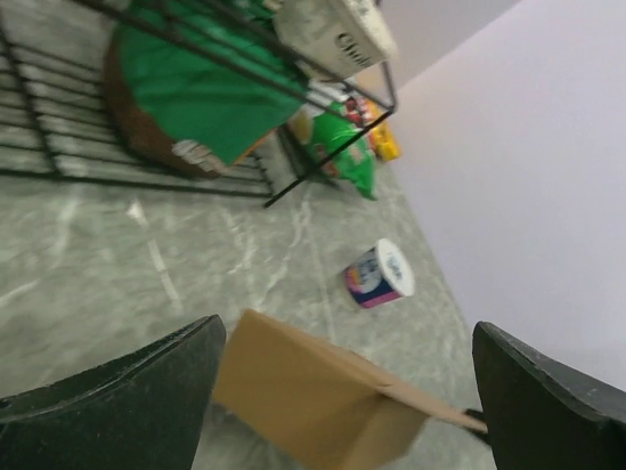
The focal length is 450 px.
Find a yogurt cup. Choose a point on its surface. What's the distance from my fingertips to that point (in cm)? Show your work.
Where the fingertips would meet: at (345, 329), depth: about 14.9 cm
Yogurt cup: at (379, 278), depth: about 48.4 cm
Ahead = object depth - fingertip depth = 48.4 - 14.9 = 33.5 cm
Right of the fingertips: about 2.3 cm
Down from the fingertips: about -1.5 cm
Straight-line distance = sqrt(ahead^2 + right^2 + down^2) = sqrt(33.5^2 + 2.3^2 + (-1.5)^2) = 33.6 cm
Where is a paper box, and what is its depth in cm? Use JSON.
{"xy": [343, 416], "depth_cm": 22.4}
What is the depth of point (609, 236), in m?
0.748
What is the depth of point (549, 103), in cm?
77.2
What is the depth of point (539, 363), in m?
0.104
